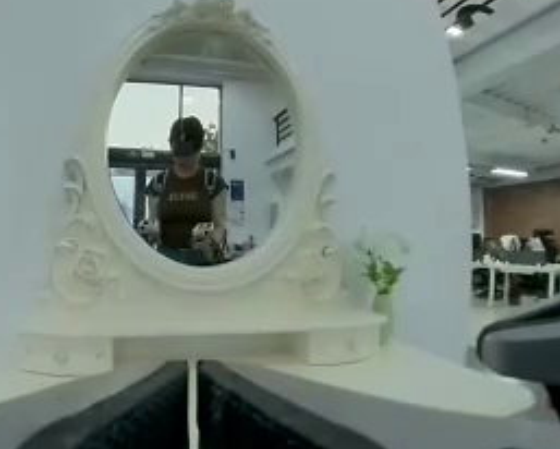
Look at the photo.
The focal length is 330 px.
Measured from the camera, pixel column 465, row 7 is 119 inches away.
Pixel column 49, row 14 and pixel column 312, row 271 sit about 36 inches from each other.
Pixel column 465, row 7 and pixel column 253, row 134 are 144 inches apart.
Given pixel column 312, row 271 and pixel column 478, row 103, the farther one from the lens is pixel column 478, row 103.
